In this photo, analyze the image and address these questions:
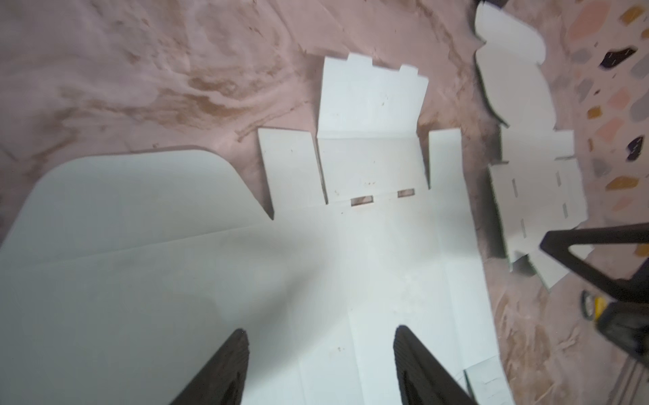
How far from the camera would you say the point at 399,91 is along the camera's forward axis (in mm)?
169

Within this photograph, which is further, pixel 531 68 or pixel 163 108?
pixel 531 68

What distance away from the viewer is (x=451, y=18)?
0.798ft

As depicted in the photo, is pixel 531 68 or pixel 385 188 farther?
pixel 531 68

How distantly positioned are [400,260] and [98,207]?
0.173 metres

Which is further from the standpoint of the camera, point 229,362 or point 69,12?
point 69,12

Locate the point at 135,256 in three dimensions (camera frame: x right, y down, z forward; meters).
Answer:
(-0.080, 0.018, 0.098)

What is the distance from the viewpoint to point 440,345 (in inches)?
7.13

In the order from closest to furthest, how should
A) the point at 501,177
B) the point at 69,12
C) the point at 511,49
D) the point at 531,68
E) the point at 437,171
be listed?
the point at 69,12 < the point at 437,171 < the point at 501,177 < the point at 511,49 < the point at 531,68

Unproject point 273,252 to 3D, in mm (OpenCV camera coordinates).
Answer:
(-26, 21, 126)

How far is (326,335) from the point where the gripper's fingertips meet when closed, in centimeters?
4.6

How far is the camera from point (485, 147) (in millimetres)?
247

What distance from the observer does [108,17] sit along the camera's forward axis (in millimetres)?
103

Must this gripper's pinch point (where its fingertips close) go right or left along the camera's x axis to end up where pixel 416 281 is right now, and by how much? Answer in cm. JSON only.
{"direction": "right", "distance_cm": 7.5}

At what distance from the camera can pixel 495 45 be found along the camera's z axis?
0.924ft

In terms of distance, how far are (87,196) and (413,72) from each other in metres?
0.204

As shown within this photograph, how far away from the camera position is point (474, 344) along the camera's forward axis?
0.662 ft

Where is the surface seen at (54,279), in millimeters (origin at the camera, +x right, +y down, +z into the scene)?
(-101, 23, 86)

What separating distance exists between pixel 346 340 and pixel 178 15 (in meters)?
0.192

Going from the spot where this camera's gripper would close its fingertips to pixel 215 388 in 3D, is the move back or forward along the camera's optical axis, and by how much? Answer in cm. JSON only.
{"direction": "back", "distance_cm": 2.7}

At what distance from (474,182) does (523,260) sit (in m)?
0.116

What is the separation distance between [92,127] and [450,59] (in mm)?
289

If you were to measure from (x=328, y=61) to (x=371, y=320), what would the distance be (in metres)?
0.157

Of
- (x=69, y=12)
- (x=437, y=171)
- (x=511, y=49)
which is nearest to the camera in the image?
(x=69, y=12)

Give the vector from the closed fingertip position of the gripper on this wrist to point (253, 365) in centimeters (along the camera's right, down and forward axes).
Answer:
(-3.3, 2.1, 2.1)

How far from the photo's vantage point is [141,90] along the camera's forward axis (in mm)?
105

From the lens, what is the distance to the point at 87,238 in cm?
9.2
